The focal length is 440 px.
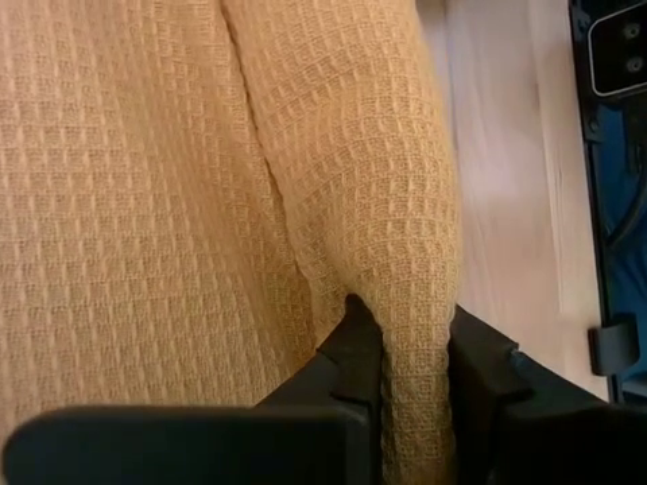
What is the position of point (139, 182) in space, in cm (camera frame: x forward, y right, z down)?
(11.6, -4.7, -1.5)

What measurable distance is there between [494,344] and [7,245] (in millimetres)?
107

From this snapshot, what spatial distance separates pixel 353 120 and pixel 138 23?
2.63 inches

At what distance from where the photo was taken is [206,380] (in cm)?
11.8

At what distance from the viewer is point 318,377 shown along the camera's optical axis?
0.066 meters

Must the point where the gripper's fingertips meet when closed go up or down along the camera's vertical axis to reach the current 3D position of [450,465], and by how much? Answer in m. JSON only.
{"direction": "down", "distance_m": 0.020}

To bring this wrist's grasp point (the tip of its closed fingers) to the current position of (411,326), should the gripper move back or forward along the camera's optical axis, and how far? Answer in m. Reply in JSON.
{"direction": "back", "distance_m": 0.027}

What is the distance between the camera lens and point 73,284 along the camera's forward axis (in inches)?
4.29

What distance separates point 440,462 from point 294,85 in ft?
0.292

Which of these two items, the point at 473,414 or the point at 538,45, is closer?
the point at 473,414

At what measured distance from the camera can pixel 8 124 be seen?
4.20 inches

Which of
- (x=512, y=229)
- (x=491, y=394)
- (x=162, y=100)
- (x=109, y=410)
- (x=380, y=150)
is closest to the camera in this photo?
(x=109, y=410)

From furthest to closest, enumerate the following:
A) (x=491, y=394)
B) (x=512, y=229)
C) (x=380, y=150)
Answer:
(x=512, y=229) → (x=380, y=150) → (x=491, y=394)

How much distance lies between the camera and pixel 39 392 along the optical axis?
0.106m

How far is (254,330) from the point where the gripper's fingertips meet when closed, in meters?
0.041

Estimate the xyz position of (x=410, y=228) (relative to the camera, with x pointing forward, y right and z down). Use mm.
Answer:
(86, 17, -3)

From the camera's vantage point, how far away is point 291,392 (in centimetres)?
6.2

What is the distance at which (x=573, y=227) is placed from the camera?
0.761 ft

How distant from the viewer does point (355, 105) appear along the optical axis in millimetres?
98

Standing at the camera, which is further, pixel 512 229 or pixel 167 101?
pixel 512 229

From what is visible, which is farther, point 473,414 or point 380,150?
point 380,150

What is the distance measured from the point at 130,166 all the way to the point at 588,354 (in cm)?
24.2

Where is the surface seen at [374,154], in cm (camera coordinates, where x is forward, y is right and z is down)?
(9.3, 1.1, -1.9)

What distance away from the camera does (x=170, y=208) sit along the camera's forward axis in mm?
118

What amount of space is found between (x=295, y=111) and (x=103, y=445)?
0.087 metres

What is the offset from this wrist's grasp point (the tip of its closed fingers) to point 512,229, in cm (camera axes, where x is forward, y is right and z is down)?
(9.7, 7.2, -2.7)

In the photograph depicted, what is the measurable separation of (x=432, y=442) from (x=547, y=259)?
172 mm
